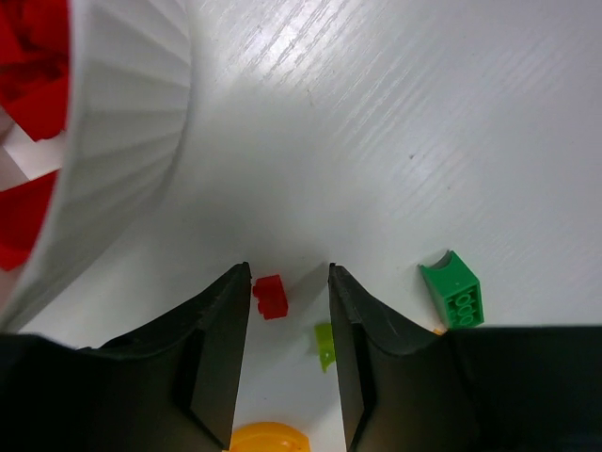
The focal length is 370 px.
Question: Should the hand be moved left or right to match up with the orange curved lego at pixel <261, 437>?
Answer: left

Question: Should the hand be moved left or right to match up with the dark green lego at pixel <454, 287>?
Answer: right

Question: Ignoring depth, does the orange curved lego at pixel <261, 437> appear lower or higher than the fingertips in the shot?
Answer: lower

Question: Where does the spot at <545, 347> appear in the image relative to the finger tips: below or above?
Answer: below

